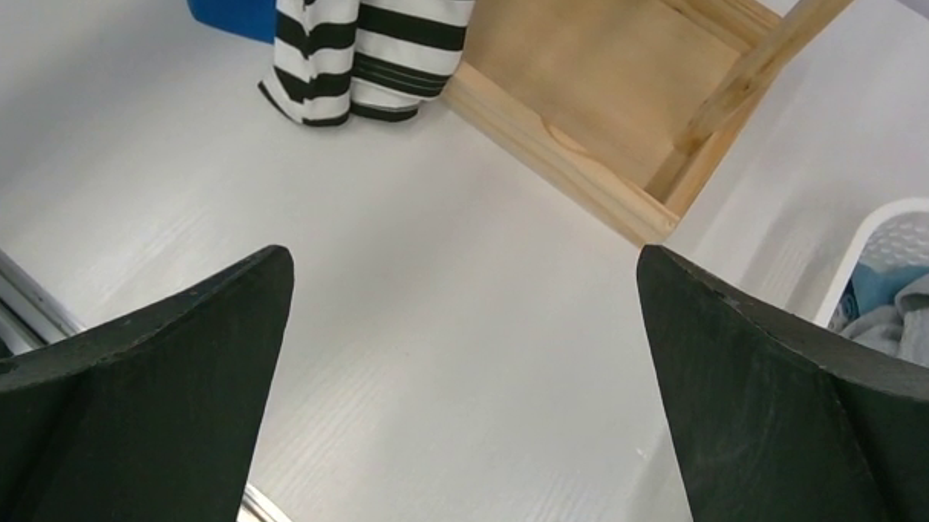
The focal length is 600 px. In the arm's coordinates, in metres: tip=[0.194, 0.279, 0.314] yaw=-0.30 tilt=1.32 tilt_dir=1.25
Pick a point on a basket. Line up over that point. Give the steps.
Basket: pixel (912, 230)
Going straight down, the gripper lands at: (425, 385)
Error right in the picture ≈ 0.353 m
Error up in the picture ≈ 0.104 m
Picture right, in the arm's axes = (cos(yaw), sin(yaw)) = (cos(-0.30), sin(-0.30)) = (0.955, -0.296)
Picture up, in the arm's axes = (-sin(yaw), cos(yaw)) = (0.296, 0.955)
Move = error right · picture right + error up · picture up = 0.353 · (0.955, -0.296) + 0.104 · (0.296, 0.955) = (0.368, -0.005) m
Goal = tip + move = (0.194, 0.279) + (0.368, -0.005) = (0.562, 0.274) m
Distance to move = √(0.368² + (-0.005)²) = 0.368 m
Lined up to begin with (within 0.02 m)? 0.368 ≥ 0.02, so no
